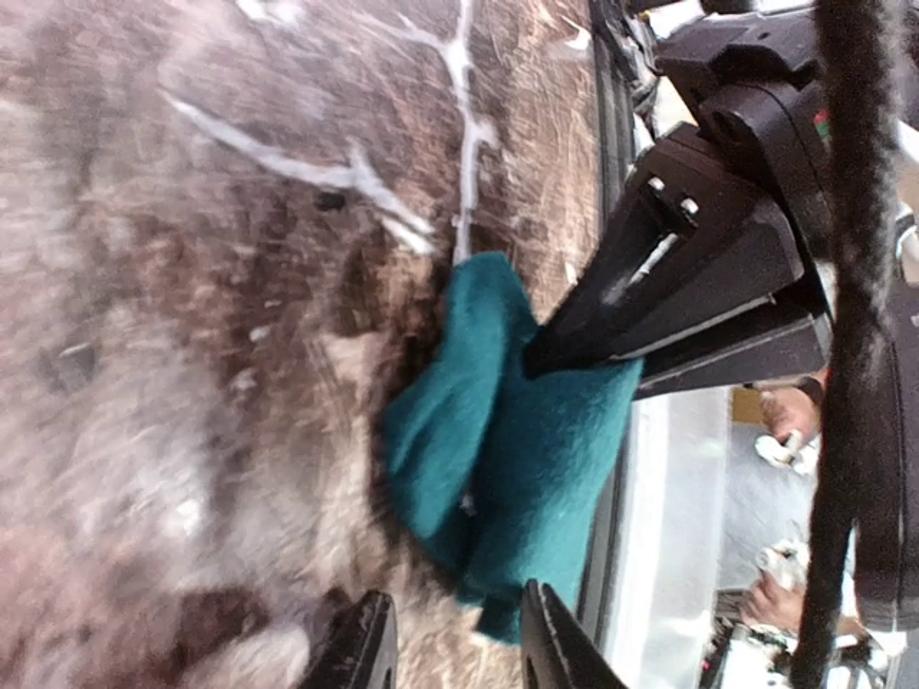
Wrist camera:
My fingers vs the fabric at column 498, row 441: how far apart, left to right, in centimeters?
right: 1.0 centimeters
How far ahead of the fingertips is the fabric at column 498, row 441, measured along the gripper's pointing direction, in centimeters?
about 3.6 centimeters
